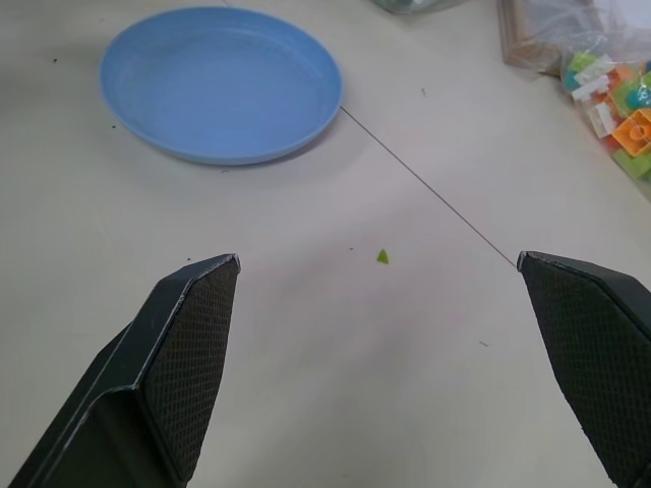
The extra depth of the spot at (148, 34) over the spot at (318, 251) is 5.8 centimetres.
The extra depth of the spot at (485, 47) over the spot at (122, 99) is 18.9 centimetres.
The extra depth of the spot at (647, 186) over the spot at (308, 133) is 8.0 centimetres.
Relative to the camera, the spot at (210, 191) sits at a depth of 29.8 centimetres.
Measured in 3D, the distance from the spot at (485, 47) to the spot at (308, 133) is 32.3 centimetres.
